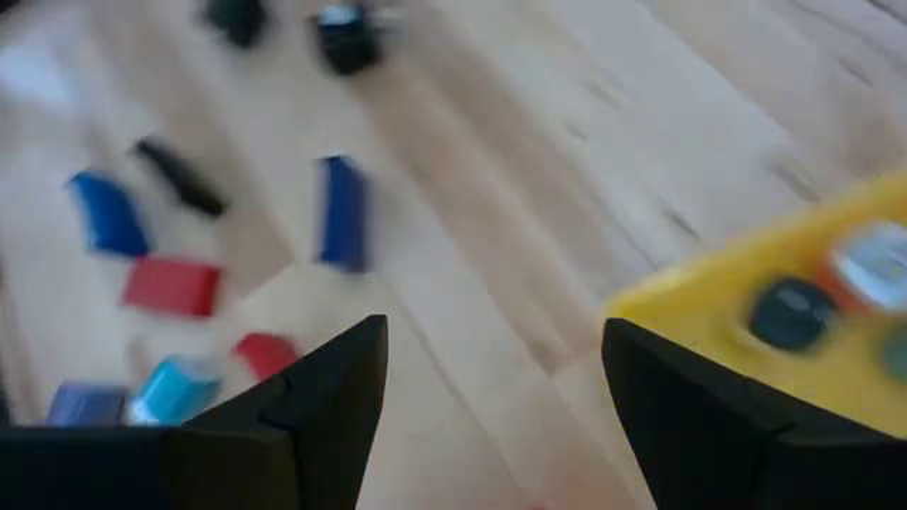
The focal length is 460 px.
### what's the camera-frame offset from the red block at <169, 284> to the blue bar at <337, 213> (left/right, up/down, forward/back)? (Unit: inches) Positive means right and up and forward.
[4.6, 1.6, -1.5]

### Estimate the width of the red block at <169, 284>: is it below 0.56 inches?
no

